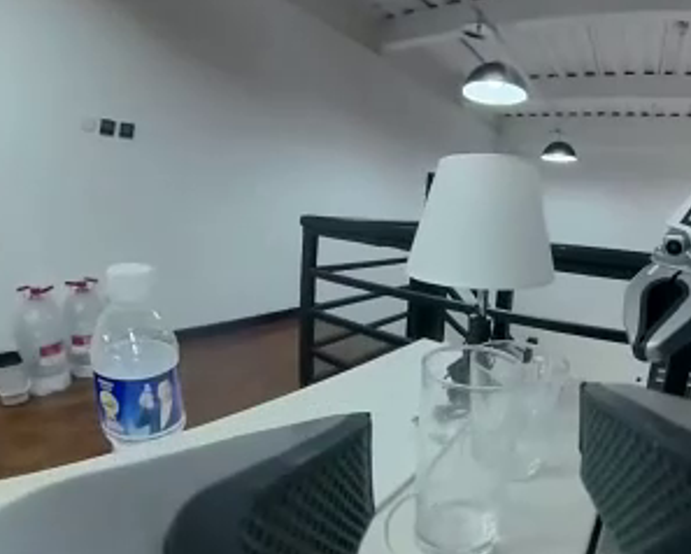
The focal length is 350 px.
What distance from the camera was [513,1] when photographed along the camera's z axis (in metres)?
1.989

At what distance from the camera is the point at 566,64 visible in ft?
9.032

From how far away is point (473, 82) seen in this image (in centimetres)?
201.1

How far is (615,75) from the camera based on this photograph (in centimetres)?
264.1

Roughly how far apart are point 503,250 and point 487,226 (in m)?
0.035

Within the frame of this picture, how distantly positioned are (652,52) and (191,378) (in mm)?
4475

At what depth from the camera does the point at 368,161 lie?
3.254 meters

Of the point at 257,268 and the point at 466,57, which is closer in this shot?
the point at 257,268

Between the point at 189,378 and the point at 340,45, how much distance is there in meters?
2.777

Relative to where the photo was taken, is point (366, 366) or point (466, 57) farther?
point (466, 57)

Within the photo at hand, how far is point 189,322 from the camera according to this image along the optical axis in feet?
8.316

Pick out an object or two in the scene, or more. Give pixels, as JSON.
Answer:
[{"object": "glass", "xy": [466, 452]}, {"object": "mug", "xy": [531, 399]}]

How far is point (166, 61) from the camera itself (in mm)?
2054

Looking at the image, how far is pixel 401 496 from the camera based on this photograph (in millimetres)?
248

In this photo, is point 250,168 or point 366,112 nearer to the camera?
point 250,168

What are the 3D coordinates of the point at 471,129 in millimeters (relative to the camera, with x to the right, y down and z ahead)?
(1591, -1972, 4191)

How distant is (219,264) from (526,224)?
8.130 feet

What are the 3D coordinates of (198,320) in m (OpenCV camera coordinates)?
(-1.032, 0.309, 2.575)
